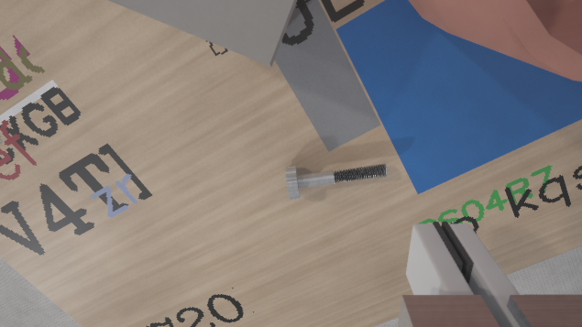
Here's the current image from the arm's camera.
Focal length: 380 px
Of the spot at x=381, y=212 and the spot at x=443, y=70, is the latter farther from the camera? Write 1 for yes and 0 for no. 0
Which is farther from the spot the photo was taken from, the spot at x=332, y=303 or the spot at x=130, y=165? spot at x=332, y=303
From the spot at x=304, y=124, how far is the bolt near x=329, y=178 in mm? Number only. 25
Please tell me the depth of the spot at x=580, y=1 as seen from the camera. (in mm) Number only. 134
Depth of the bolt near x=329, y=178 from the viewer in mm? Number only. 162
